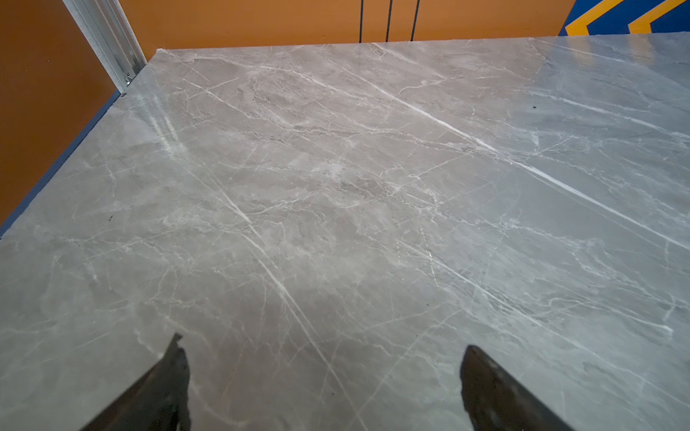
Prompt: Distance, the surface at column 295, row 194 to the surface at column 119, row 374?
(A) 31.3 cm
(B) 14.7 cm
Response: B

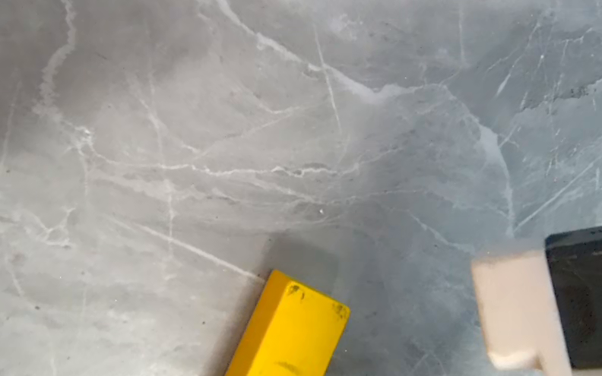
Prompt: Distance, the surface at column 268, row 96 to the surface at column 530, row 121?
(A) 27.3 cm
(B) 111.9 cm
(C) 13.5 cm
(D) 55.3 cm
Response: C

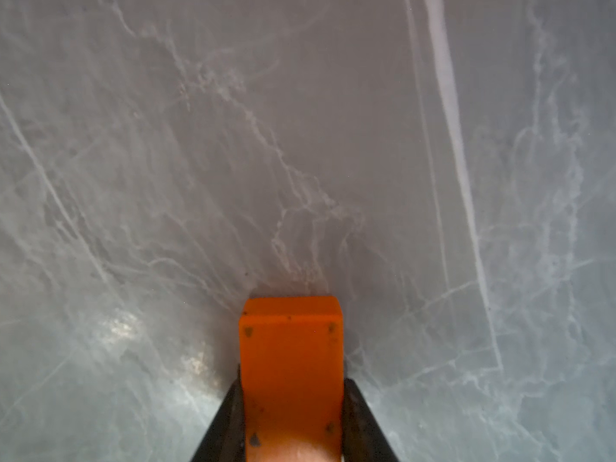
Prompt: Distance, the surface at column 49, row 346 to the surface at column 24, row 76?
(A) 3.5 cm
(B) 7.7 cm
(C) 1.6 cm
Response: B

